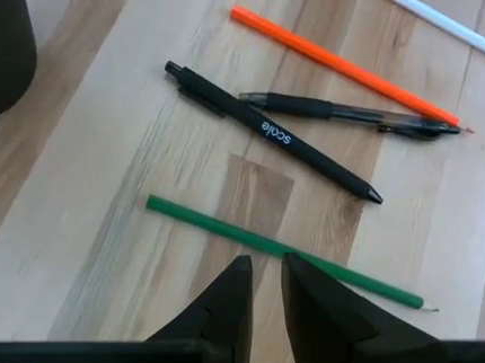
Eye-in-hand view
Does nudging the black pen at pixel (x=272, y=131) toward the left edge of the picture mean closing in on the white stick at pixel (x=453, y=31) sideways?
no
The white stick at pixel (x=453, y=31) is not as close as the orange pencil at pixel (x=341, y=65) to which side edge of the photo, left or right?
left
If the left and right halves of the photo were swapped, would the orange pencil at pixel (x=341, y=65) end up in the left half?
yes
